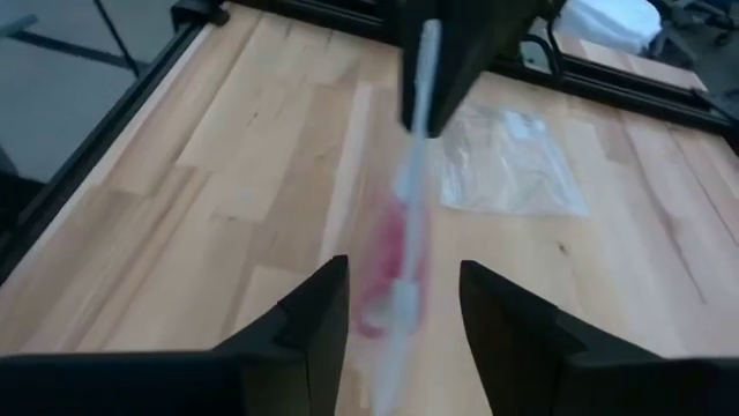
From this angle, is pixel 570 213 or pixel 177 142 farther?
pixel 570 213

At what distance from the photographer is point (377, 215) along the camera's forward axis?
0.320 m

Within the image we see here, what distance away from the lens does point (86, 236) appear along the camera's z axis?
25.5 cm

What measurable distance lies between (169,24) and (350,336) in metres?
0.401

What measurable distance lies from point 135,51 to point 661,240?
58.0 cm

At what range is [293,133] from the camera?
1.165 feet

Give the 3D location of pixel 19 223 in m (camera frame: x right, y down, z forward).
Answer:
(-0.237, 0.010, 0.249)

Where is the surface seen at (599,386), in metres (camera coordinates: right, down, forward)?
(0.031, 0.024, 0.051)

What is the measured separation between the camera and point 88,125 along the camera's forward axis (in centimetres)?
31.8

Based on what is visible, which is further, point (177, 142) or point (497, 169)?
point (497, 169)

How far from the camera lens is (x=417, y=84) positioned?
10.1 centimetres

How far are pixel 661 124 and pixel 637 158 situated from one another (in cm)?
11.3

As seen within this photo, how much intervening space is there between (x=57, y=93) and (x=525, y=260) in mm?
446

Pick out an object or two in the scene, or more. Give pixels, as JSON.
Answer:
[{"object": "bag", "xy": [403, 231]}]

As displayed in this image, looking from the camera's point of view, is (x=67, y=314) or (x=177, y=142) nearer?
(x=67, y=314)

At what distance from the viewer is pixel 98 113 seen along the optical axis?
0.329 m

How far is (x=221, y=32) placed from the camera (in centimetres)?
42.4

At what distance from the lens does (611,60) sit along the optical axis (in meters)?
0.602
